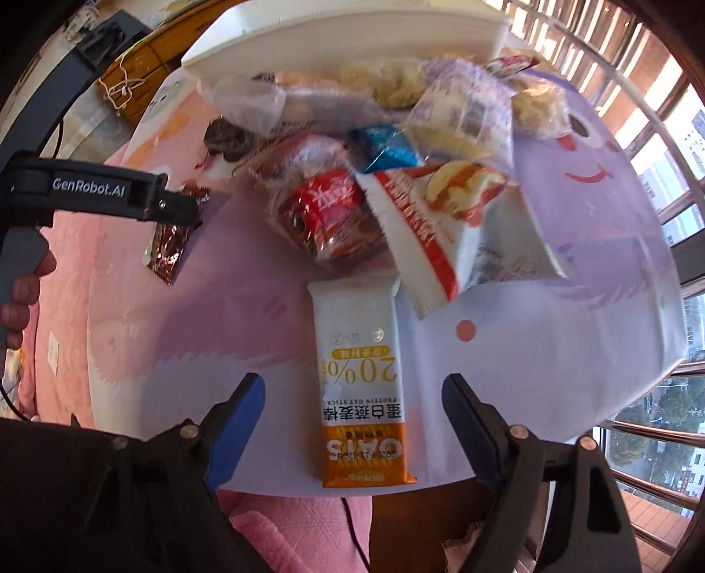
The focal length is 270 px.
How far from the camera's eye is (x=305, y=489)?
0.139 m

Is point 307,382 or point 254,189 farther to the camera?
point 254,189

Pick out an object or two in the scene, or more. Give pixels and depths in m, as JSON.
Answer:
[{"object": "orange-and-white oat bar", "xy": [359, 383], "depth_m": 0.130}]

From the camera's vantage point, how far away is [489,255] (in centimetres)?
12.4

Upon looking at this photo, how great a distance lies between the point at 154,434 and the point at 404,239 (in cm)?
23.3

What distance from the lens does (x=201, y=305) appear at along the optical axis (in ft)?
0.556

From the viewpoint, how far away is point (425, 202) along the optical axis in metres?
0.106

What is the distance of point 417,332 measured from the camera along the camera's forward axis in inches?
5.90

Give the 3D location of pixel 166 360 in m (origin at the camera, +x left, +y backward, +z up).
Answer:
(0.142, -0.166, -0.043)

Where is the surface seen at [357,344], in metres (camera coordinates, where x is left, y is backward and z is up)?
(-0.002, -0.134, -0.020)

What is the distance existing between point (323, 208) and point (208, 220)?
0.114 meters

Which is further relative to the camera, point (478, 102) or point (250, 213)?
point (250, 213)

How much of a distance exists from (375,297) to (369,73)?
0.180 metres

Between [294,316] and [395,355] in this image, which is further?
[294,316]

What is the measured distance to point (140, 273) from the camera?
0.606 ft

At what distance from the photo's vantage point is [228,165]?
19.2cm

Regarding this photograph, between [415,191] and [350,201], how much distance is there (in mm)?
36

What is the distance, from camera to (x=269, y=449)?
0.480 ft
